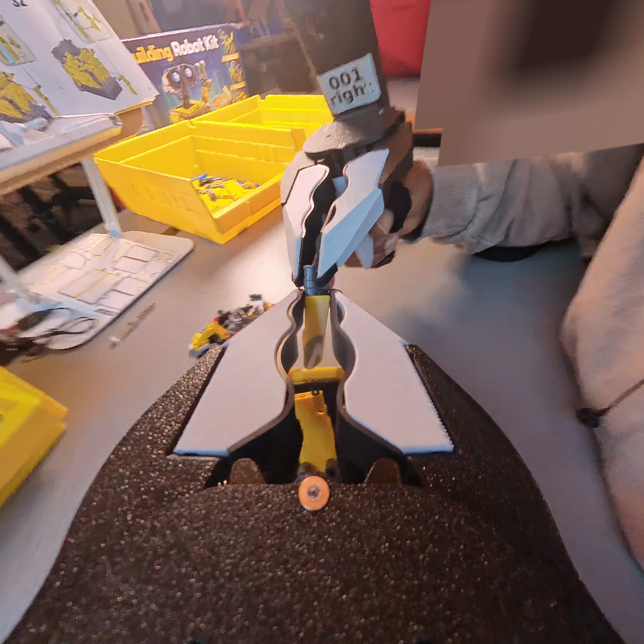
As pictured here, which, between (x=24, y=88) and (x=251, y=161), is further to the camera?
(x=251, y=161)

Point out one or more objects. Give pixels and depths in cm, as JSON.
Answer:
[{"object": "yellow plastic brick assembly", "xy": [315, 334], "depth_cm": 14.2}, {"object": "small grey pin", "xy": [309, 278], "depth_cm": 14.1}]

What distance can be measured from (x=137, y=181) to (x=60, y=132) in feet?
0.48

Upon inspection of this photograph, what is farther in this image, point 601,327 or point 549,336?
point 549,336

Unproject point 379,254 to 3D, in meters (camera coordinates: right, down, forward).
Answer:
(0.053, -0.062, 0.250)

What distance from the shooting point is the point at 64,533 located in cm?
18.8

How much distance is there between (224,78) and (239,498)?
80.2 centimetres

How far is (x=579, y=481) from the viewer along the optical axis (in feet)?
0.61

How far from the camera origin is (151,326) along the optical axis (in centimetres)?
31.8

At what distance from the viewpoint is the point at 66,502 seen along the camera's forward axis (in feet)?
0.66

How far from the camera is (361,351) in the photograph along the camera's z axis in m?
0.09

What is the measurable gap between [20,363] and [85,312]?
3.06 inches

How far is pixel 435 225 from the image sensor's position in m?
0.28

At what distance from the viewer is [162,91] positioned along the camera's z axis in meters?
0.51

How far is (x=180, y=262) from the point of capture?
1.314 feet

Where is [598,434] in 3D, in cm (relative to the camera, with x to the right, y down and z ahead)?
(20.6, 8.3, 20.1)

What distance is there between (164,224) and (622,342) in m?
0.61

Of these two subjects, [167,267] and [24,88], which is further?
[167,267]
